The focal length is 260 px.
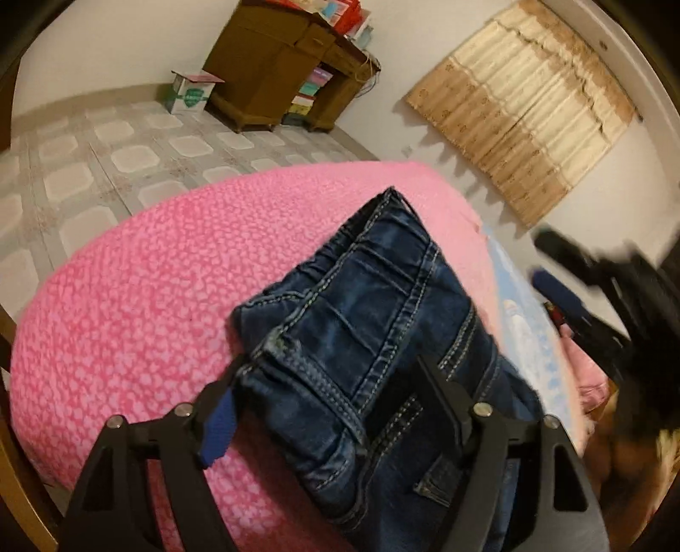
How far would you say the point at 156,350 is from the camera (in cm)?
9.3

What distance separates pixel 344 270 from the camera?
128 mm

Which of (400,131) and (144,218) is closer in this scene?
(144,218)

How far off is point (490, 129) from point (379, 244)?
7.235 ft

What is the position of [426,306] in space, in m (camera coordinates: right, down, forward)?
(0.048, 0.009, 0.127)

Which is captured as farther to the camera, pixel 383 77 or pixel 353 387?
pixel 383 77

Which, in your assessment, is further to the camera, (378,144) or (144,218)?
(378,144)

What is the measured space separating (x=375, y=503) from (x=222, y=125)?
1575 millimetres

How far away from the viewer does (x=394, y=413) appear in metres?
0.104

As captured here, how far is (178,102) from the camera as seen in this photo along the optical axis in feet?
2.965

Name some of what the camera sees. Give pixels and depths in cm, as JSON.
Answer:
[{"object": "pink blanket", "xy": [128, 306], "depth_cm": 9.5}]

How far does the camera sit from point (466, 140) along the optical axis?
162.8cm

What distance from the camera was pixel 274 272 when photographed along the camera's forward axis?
0.150 meters

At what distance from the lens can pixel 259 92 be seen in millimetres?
1038

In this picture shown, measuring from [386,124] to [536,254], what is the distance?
5.856 ft

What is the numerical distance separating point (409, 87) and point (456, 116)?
46.4 centimetres

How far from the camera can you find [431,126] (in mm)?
1745

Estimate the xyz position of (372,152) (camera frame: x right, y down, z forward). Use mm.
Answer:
(369, -1214, 2079)
